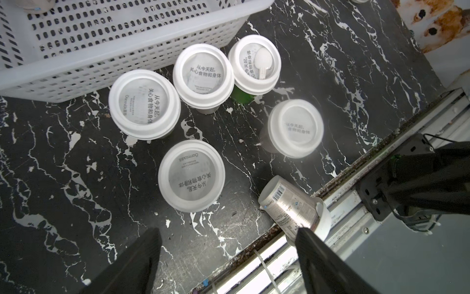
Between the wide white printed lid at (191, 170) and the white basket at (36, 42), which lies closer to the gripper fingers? the wide white printed lid
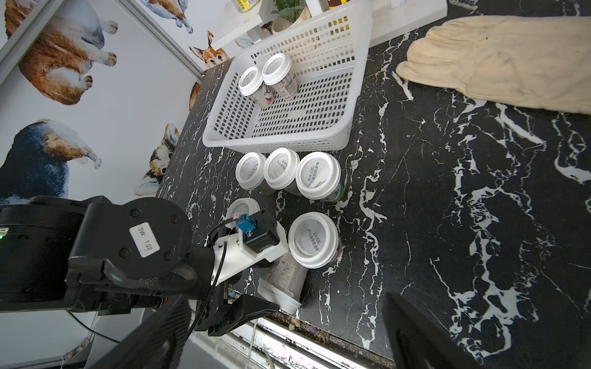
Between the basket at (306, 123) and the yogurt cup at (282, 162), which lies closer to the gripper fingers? the yogurt cup
